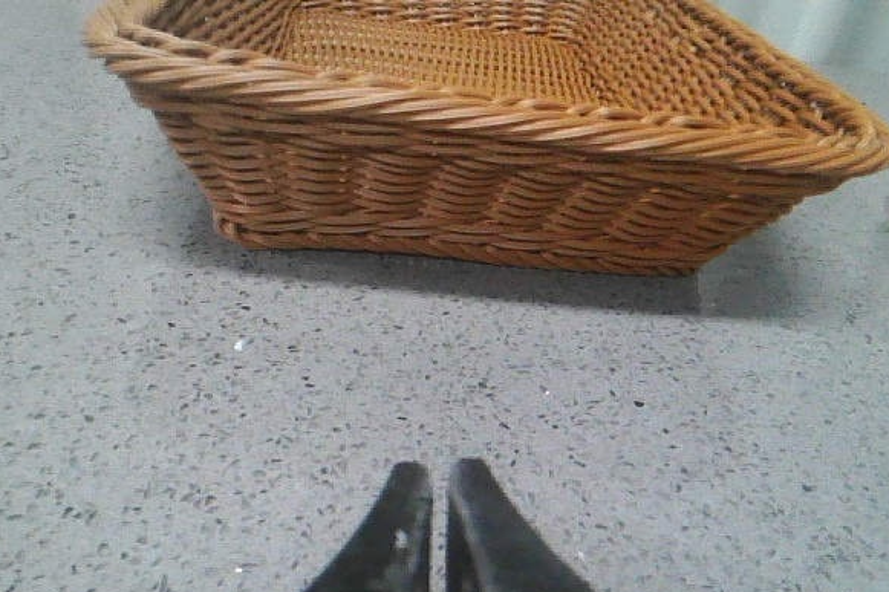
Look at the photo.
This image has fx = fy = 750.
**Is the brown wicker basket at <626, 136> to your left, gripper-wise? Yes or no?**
No

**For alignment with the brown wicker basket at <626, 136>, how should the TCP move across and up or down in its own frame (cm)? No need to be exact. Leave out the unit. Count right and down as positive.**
5, -5

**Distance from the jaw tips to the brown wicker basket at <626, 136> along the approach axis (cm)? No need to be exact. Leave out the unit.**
11

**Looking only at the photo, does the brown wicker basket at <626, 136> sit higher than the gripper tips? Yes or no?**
Yes

